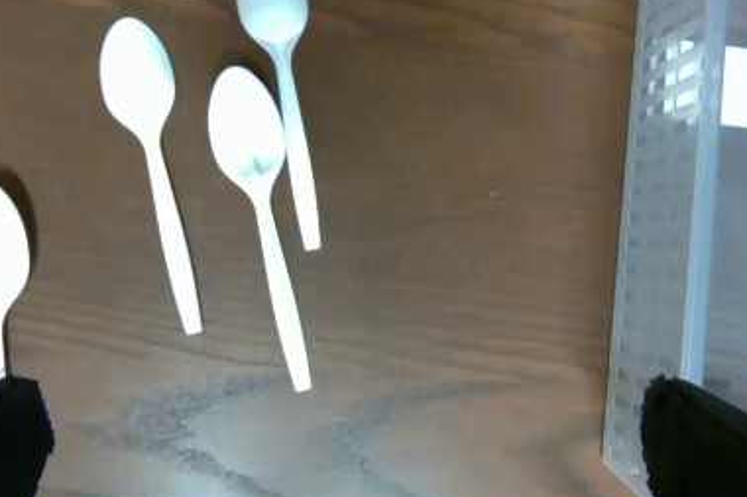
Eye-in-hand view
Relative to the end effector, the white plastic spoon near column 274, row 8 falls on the left.
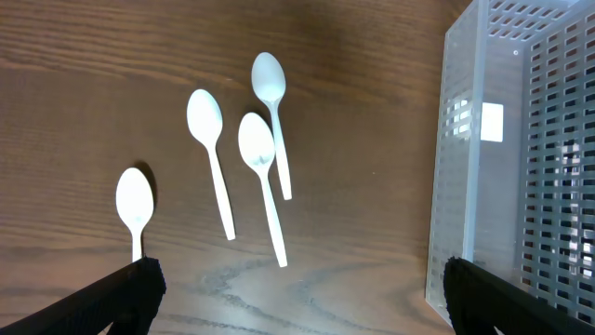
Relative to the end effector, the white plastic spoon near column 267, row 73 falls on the left.
